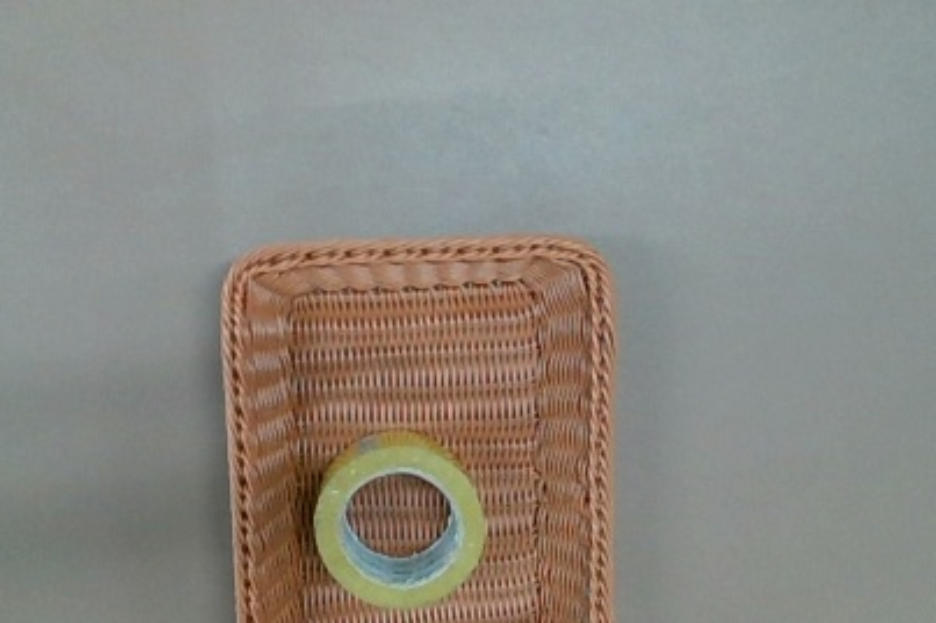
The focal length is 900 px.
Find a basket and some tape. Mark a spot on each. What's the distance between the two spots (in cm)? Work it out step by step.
Basket: pixel (468, 342), depth ≈ 61.3 cm
Tape: pixel (421, 579), depth ≈ 59.6 cm
Gap across the image ≈ 16.0 cm
Depth gap = 61.3 - 59.6 = 1.7 cm
Total distance = sqrt(gap across the image^2 + depth gap^2) = sqrt(16.0^2 + 1.7^2) = 16.1 cm
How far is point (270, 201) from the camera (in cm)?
60.3
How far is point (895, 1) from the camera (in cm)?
59.2
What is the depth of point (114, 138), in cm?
59.5
